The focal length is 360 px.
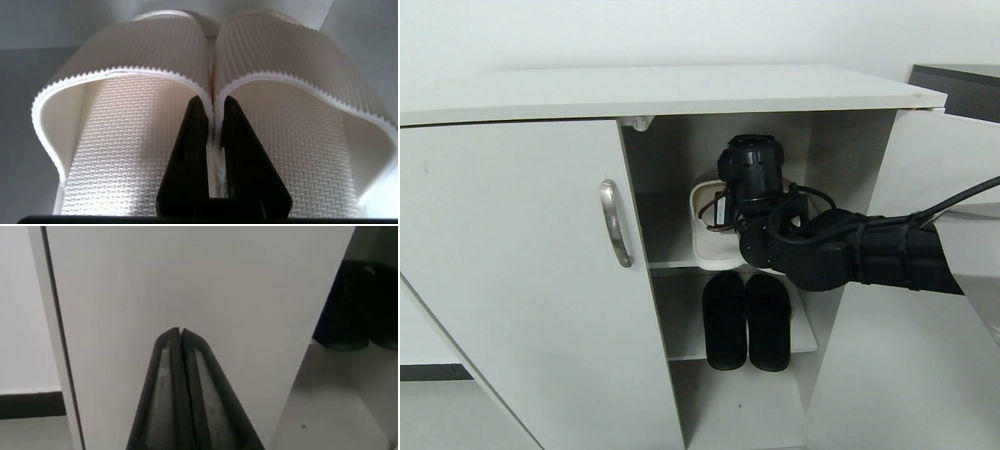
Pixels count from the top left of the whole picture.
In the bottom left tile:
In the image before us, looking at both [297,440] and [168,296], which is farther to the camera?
[297,440]

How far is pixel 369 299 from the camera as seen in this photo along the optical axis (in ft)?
1.740

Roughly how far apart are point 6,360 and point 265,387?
1.632 ft

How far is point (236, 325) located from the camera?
33.7 centimetres

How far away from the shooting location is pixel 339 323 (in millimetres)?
488

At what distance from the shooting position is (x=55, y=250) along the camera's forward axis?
0.807ft

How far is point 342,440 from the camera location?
62.7cm

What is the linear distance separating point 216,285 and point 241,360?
0.098 m

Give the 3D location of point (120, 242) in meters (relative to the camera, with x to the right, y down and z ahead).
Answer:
(-0.057, -0.069, 0.257)

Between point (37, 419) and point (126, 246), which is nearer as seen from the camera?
point (126, 246)

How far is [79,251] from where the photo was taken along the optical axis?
0.252 m

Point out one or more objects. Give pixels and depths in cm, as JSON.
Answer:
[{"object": "black slippers", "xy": [371, 308], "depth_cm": 51.7}]

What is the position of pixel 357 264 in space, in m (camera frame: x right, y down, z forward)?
(0.233, -0.110, 0.575)

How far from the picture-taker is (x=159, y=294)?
0.293m

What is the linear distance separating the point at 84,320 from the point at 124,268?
0.187 feet

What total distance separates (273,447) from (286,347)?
283mm

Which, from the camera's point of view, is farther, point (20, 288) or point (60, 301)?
point (20, 288)

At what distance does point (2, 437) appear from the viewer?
69.0 centimetres
